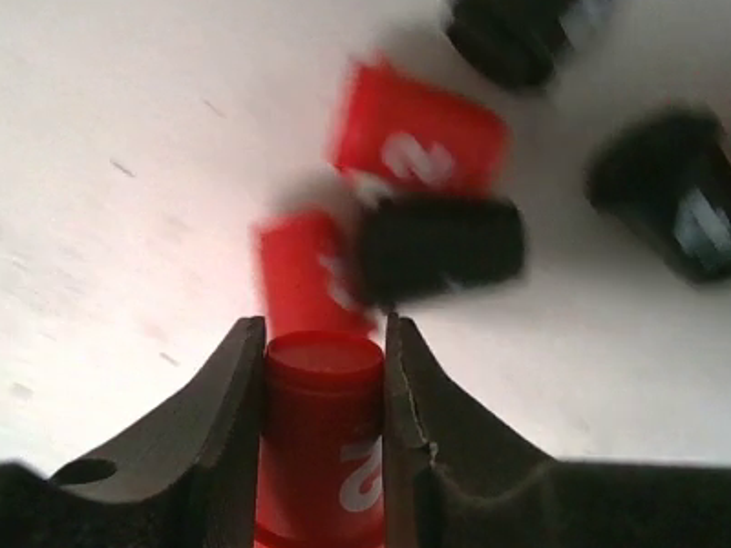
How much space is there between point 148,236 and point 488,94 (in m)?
0.114

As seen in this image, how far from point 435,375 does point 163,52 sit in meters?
0.152

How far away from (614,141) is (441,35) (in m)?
0.058

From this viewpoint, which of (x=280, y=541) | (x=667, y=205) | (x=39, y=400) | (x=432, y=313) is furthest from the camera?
(x=39, y=400)

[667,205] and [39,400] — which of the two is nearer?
[667,205]

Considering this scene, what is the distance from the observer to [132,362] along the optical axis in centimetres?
23.6

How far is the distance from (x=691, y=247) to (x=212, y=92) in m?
0.141

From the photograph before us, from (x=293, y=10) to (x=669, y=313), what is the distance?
0.141 meters

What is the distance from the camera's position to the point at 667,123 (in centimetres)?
18.1

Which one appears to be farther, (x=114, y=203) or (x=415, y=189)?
(x=114, y=203)

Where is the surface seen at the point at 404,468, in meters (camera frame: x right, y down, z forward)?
(0.004, 0.023, 0.084)

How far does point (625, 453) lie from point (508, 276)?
7.3 cm

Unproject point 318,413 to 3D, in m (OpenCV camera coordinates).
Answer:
(-0.008, 0.024, 0.124)

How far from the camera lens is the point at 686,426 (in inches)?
8.64

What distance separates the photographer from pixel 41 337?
9.37 inches

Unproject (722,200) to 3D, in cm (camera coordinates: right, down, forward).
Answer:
(8.7, -1.8, 17.9)

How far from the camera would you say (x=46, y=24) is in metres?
0.217

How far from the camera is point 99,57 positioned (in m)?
0.218

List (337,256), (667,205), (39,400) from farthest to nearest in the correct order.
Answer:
(39,400)
(337,256)
(667,205)

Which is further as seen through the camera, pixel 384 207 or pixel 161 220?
pixel 161 220

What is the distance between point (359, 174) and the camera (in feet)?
0.629

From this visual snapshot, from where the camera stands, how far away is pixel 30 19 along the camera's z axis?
0.218 metres

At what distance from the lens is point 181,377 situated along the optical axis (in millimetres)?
235
